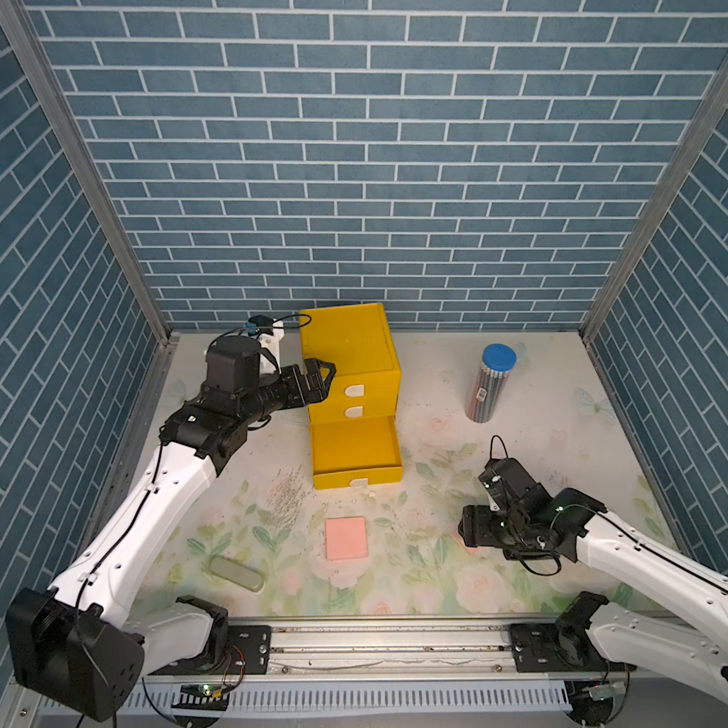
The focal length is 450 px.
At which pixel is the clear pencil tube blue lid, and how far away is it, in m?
(498, 358), 0.919 m
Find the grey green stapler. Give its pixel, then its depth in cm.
(235, 572), 80.6 cm
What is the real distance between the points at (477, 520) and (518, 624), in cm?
21.0
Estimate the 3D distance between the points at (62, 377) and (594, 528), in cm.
93.0
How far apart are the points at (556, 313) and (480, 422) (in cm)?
42.7
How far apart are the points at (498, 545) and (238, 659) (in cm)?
46.7
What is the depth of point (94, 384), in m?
0.959
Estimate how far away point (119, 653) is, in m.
0.408
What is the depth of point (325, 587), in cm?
82.1
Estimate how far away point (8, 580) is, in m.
0.717
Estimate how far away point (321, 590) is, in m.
0.818
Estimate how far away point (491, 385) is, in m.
0.951
